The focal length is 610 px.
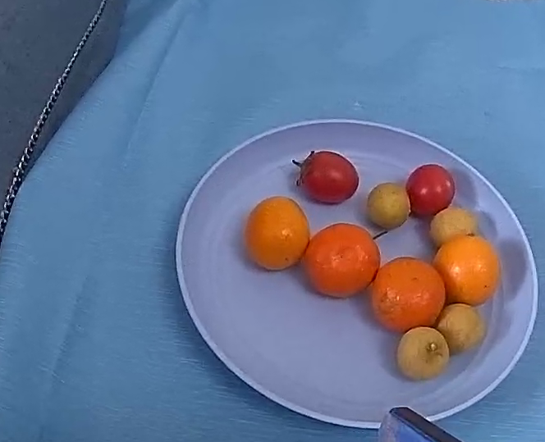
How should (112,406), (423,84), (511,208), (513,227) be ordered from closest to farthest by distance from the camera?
(112,406), (513,227), (511,208), (423,84)

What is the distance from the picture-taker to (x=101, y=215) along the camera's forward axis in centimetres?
32.7

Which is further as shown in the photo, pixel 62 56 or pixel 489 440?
pixel 62 56

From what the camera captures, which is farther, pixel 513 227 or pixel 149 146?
pixel 149 146

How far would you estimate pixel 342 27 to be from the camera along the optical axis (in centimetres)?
46.3

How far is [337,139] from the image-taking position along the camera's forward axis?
0.366 metres

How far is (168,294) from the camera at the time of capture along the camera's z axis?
1.003ft

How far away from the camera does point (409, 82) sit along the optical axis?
0.429 metres

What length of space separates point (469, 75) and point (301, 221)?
0.217m

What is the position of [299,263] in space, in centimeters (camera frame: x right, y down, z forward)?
(1.5, 2.2, 32.2)

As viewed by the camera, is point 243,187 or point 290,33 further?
point 290,33

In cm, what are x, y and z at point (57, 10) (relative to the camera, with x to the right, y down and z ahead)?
(-13.2, -13.7, 35.7)

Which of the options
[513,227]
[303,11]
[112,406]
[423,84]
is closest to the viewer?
[112,406]

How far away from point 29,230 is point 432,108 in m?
0.277

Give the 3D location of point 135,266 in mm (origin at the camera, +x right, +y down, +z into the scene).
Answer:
(-72, 23, 314)

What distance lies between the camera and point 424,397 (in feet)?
0.903

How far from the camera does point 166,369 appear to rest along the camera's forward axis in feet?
0.920

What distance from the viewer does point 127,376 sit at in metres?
0.275

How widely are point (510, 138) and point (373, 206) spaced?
139 mm

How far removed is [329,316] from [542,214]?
0.538 ft

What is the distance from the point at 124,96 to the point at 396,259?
20.1cm

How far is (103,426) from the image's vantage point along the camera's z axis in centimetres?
25.8

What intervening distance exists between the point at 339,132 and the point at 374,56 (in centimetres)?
11.0
